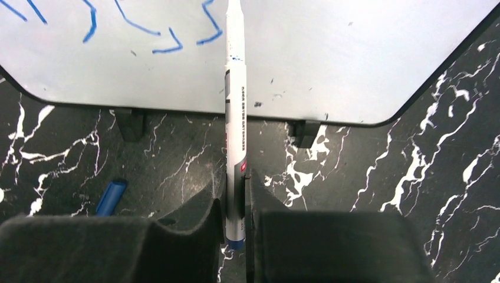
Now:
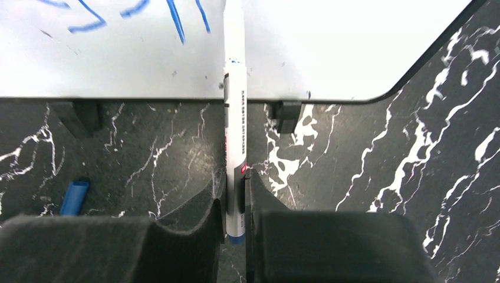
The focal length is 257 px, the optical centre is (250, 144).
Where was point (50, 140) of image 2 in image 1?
[97, 143]
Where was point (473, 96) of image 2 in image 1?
[458, 126]
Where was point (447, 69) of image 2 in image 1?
[436, 103]
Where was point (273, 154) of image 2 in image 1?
[291, 167]
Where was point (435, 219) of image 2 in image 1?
[431, 234]
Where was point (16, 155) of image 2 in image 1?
[65, 156]
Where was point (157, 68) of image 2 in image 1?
[209, 86]
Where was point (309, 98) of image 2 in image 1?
[326, 119]
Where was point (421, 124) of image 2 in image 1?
[416, 148]
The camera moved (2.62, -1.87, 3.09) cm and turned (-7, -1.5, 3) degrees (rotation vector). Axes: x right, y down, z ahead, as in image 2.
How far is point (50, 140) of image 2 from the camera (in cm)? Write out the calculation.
Same point in image 1: (97, 143)
Lens distortion: small
With the camera's turn undone = (97, 143) rotated by (7, 1.5, -3) degrees = (104, 119)
Parallax in x = 104 - 50 = 54 px
Pixels from centre = 104 - 250 = -146 px
Depth = (focal length * move right - pixels from centre * move ahead) / parallax = (257 * 2.62 - (-146) * 3.09) / 54 = (673.34 - (-451.14)) / 54 = 1124.48 / 54 = 20.8 cm
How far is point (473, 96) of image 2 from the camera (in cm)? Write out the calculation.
Same point in image 1: (458, 126)
Lens distortion: small
With the camera's turn undone = (458, 126) rotated by (7, 1.5, -3) degrees = (471, 82)
Parallax in y = 82 - 96 = -14 px
Pixels from centre = 82 - 144 = -62 px
Depth = (focal length * move down - pixels from centre * move ahead) / parallax = (257 * (-1.87) - (-62) * 3.09) / (-14) = (-480.59 - (-191.58)) / (-14) = -289.01 / (-14) = 20.6 cm
